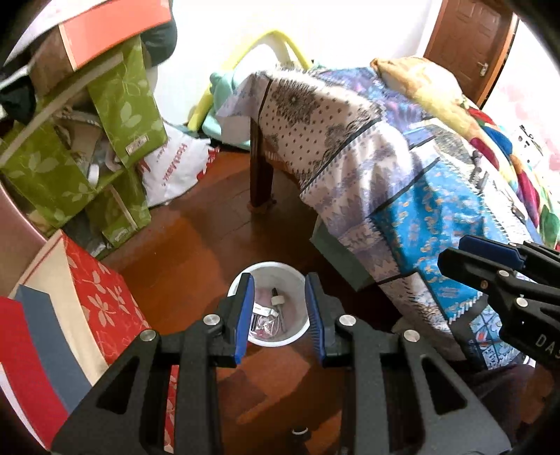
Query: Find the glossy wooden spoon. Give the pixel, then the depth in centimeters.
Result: Not in the image
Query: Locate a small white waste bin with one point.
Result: (277, 265)
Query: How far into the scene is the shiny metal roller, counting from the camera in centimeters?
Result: Not in the image
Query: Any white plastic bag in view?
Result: Yep
